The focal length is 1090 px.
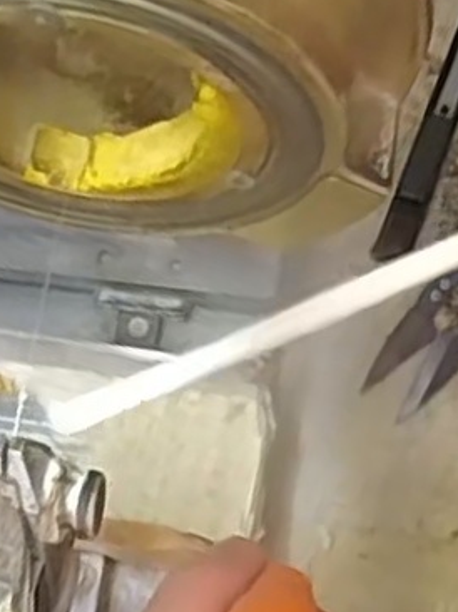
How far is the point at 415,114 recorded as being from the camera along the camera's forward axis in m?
0.361

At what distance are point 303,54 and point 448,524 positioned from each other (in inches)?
7.21

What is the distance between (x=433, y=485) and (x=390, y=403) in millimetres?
27

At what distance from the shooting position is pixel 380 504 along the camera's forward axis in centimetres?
31.4

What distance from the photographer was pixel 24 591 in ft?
0.592

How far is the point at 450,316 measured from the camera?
0.335 m

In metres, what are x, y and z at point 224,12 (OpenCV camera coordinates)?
(-0.001, -0.043, 0.161)

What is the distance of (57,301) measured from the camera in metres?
0.317

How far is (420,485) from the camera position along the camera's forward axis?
31.7 centimetres

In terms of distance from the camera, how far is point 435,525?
31.3 centimetres

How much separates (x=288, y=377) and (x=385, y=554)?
0.058 m

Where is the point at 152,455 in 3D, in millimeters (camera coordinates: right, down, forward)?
(-21, 41, 294)

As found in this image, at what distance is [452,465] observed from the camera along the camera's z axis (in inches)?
12.57

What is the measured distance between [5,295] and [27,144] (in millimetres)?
104

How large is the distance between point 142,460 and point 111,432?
0.039ft

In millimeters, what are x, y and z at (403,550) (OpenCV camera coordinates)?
(50, 70, 309)

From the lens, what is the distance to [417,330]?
0.332 meters
